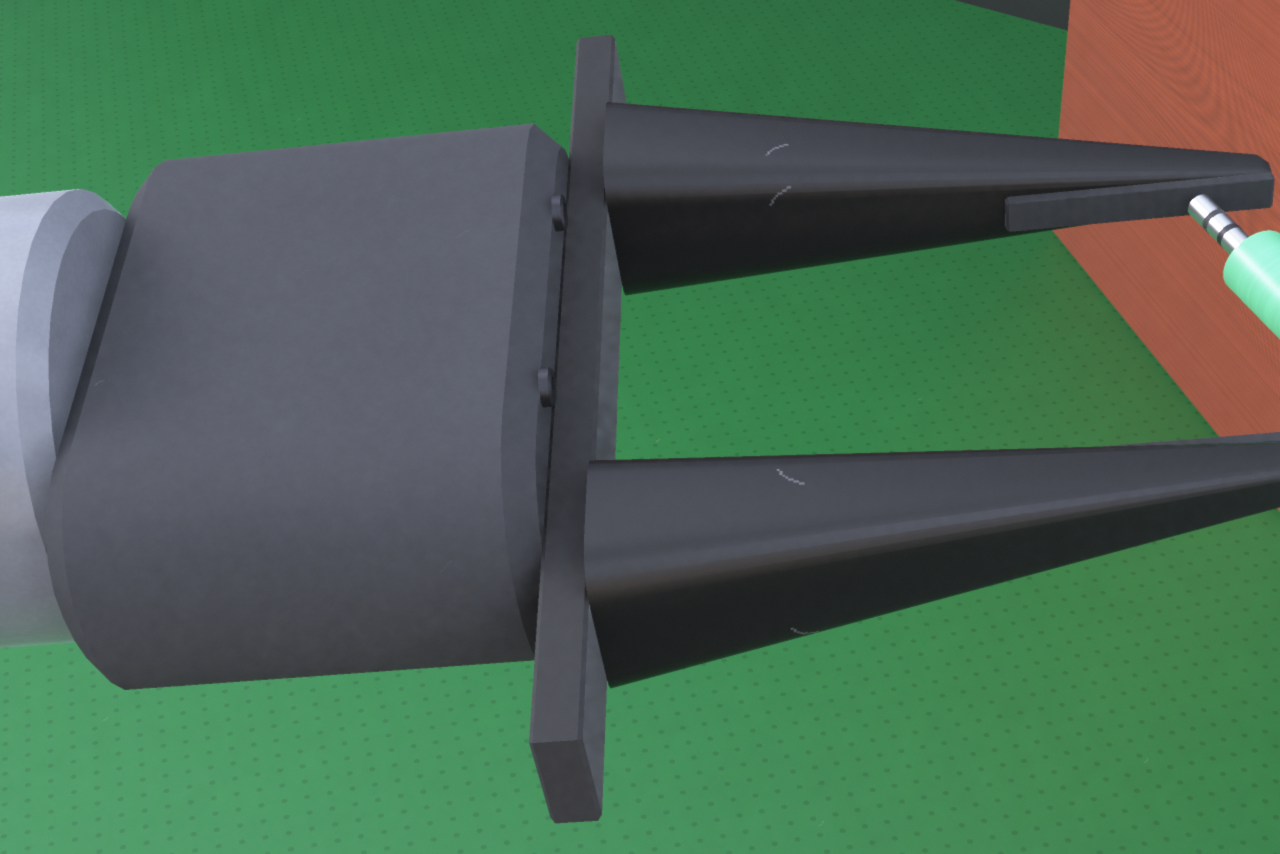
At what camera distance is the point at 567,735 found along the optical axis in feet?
0.777

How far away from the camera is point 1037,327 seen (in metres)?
2.195

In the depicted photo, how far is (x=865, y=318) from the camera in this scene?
2.219m

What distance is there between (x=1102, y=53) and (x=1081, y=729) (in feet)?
2.500

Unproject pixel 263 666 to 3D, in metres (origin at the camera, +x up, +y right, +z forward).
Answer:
(-0.030, -0.047, 0.268)

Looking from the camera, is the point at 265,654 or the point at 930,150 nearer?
the point at 265,654

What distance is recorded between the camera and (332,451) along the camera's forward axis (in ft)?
0.849

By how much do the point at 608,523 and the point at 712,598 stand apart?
1.5 centimetres

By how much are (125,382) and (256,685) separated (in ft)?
5.058

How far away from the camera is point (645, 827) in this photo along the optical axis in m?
1.629

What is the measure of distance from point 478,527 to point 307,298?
0.146 feet

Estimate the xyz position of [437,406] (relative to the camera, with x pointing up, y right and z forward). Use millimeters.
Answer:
(2, -24, 261)

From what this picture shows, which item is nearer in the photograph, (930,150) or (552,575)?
(552,575)

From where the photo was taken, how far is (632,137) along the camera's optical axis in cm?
30.5

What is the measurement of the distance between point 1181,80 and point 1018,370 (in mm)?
326

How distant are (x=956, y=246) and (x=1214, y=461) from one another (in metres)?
2.106

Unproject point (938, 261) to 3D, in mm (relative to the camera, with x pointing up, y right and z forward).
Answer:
(177, 320, 2310)

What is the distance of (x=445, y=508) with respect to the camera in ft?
0.835

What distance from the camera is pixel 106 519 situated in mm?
259

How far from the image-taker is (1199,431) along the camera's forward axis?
2.034m
